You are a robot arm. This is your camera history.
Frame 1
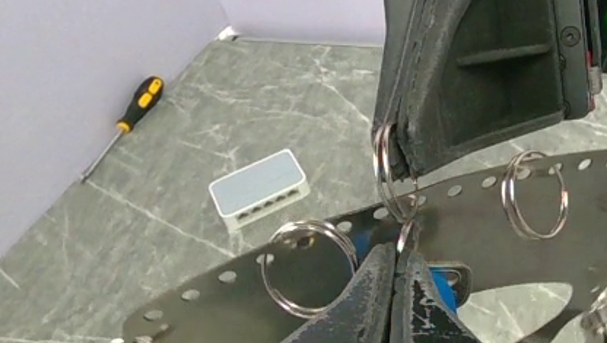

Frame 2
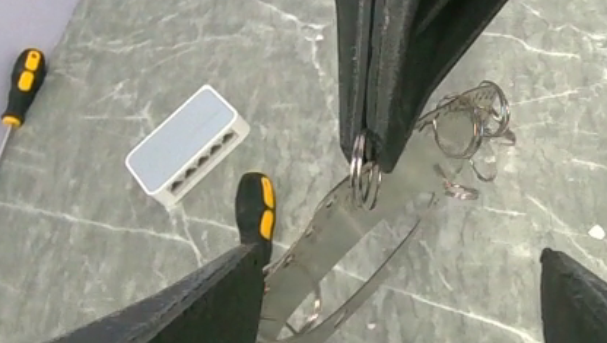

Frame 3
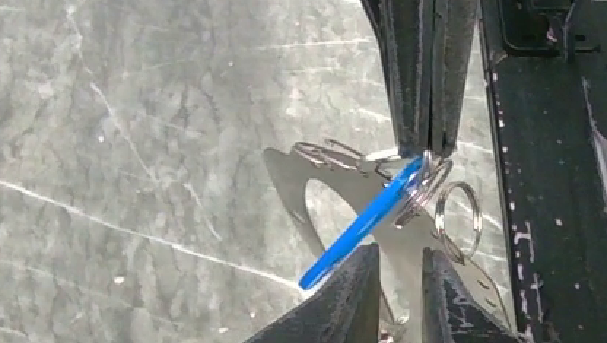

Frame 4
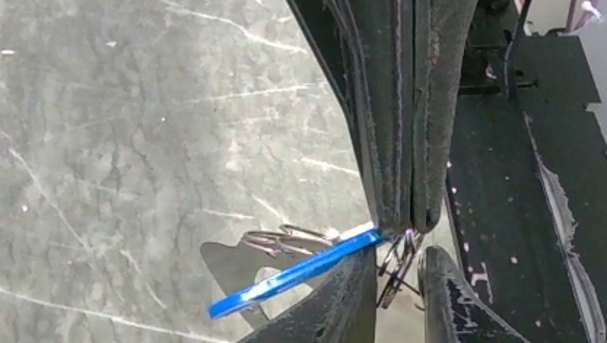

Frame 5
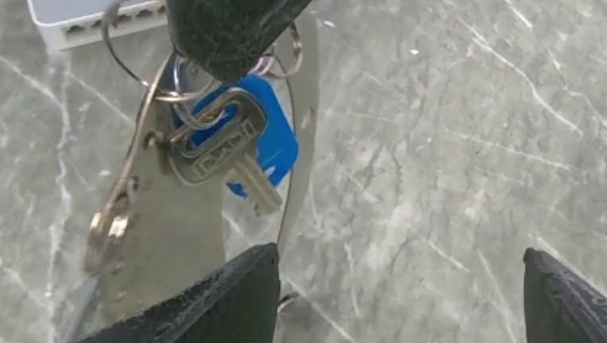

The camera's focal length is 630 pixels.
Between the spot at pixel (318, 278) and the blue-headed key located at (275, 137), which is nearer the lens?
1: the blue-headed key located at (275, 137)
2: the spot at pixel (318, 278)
1
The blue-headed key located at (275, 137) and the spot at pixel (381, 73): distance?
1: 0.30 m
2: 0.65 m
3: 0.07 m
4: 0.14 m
1
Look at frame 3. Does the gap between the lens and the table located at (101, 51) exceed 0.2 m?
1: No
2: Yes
2
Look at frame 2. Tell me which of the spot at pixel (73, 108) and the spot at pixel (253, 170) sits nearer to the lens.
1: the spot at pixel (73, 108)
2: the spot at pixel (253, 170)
2
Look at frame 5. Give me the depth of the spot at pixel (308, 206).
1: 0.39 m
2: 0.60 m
1
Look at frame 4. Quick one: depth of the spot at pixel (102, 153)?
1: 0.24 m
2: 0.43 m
2
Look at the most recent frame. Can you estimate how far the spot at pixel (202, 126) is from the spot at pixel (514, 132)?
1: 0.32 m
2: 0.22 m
1
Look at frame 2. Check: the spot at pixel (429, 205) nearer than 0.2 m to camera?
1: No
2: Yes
1
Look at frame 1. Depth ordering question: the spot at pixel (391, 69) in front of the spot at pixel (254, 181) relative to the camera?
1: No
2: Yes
2
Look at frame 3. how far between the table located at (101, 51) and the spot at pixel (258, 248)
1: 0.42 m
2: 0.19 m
2
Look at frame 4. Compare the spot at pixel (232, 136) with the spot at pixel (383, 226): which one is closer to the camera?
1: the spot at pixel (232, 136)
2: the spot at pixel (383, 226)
2
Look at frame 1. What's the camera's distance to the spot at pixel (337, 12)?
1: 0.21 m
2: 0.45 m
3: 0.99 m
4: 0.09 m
3
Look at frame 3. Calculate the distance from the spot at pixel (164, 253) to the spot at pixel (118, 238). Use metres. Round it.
0.03 m
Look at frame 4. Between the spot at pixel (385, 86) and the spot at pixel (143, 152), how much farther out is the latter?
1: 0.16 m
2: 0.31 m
2
